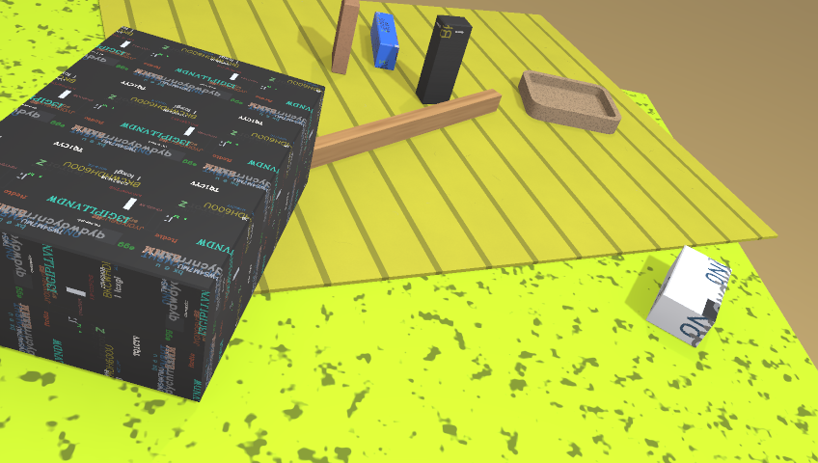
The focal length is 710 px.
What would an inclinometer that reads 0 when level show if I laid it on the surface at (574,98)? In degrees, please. 0°.
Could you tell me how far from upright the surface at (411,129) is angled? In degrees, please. 0°.
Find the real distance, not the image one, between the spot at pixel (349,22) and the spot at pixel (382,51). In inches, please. 1.8 inches.
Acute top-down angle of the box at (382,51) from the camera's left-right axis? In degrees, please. 84°.
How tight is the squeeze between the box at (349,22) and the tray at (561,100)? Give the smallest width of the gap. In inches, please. 5.7 inches.
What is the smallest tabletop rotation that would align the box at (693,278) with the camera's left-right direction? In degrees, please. 59°.
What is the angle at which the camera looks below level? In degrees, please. 38°.
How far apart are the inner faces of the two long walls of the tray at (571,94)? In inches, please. 1.9 inches.
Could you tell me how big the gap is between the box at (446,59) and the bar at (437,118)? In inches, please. 0.4 inches.
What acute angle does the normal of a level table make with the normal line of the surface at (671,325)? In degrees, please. 90°.
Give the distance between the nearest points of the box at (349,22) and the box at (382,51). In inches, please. 0.9 inches.
